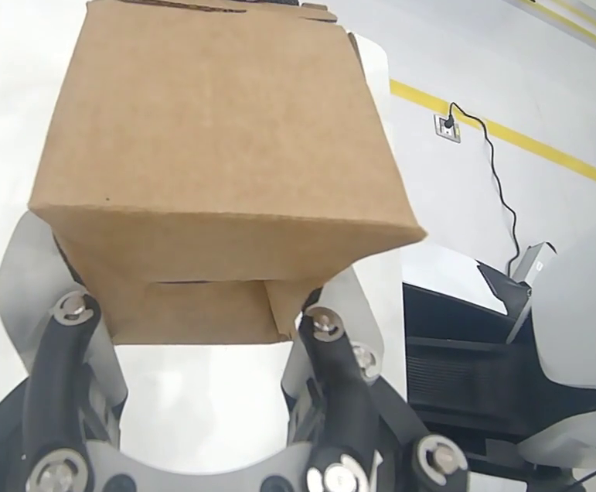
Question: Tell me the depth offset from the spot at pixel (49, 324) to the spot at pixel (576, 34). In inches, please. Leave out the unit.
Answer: 111.3

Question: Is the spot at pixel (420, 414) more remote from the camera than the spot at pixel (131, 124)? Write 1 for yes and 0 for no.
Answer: 1

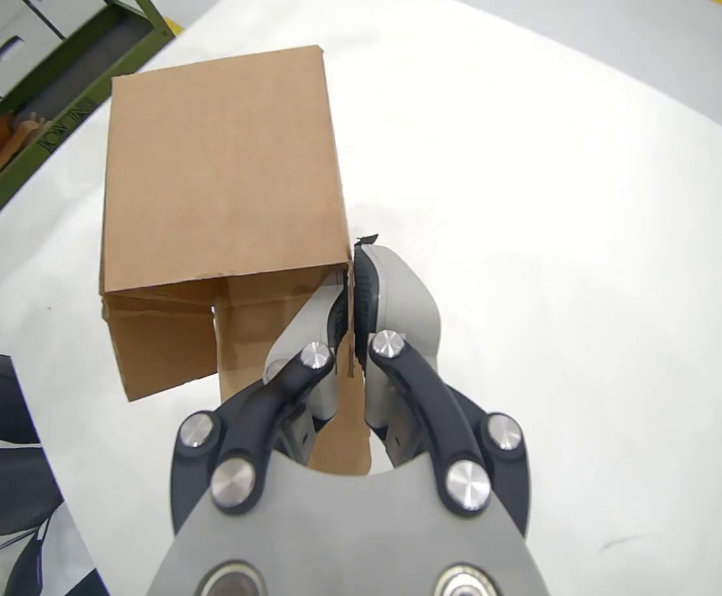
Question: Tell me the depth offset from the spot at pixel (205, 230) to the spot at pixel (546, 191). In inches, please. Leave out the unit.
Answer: 5.3

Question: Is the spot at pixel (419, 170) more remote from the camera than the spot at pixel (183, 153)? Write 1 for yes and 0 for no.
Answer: 1

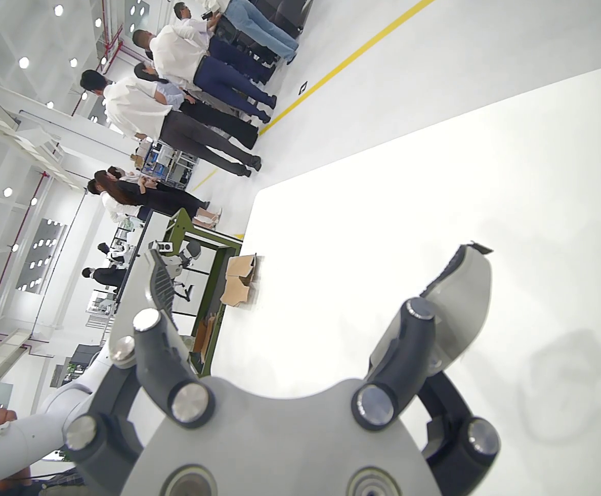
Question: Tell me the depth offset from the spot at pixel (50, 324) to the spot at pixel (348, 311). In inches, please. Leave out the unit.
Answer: -157.2

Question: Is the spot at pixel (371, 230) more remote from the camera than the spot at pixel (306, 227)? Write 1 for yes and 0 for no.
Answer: 0

